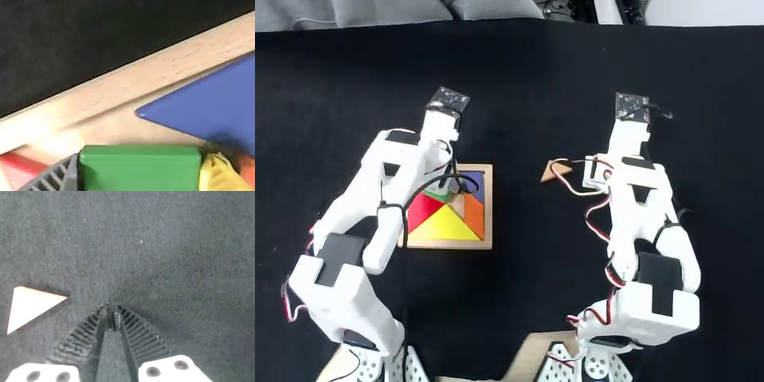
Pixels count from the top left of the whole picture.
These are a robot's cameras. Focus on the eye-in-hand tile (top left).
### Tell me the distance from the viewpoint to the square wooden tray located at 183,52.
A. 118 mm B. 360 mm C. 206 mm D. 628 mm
A

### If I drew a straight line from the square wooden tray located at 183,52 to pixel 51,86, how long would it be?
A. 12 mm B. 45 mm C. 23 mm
B

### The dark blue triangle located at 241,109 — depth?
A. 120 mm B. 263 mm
A

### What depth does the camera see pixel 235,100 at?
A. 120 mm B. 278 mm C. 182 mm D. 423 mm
A

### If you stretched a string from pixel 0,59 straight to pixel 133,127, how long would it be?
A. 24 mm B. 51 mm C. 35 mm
B

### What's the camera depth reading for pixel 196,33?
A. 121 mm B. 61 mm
A

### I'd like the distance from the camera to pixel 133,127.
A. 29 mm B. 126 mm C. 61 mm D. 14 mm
B

